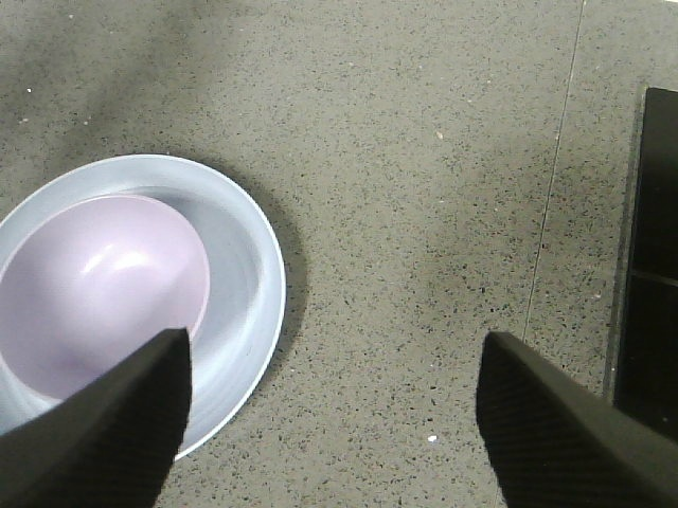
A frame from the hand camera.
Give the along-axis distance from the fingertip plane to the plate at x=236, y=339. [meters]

Around 0.212 meters to go.

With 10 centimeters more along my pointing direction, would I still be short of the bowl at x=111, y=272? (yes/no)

Yes

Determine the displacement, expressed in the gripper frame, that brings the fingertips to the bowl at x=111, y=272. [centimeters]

In the end effector's own frame, reaching the bowl at x=111, y=272 takes a move of 16.2 centimeters to the left, 8.9 centimeters down and 24.6 centimeters forward.

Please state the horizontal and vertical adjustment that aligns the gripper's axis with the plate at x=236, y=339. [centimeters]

The alignment correction needed for the plate at x=236, y=339 in the gripper's frame is 6.9 centimeters to the left and 12.5 centimeters down.

